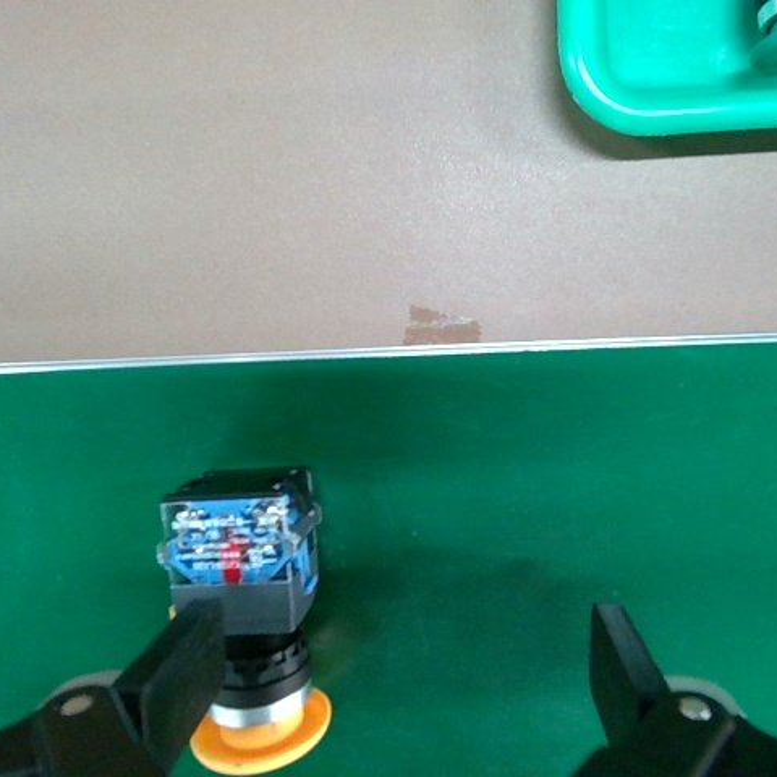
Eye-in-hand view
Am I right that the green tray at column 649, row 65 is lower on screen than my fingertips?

no

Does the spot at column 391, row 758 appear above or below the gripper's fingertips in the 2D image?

below

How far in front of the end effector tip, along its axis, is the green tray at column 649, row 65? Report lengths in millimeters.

87

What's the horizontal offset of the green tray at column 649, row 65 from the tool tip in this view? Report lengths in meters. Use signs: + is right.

0.084

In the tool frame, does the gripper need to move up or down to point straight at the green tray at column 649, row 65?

up

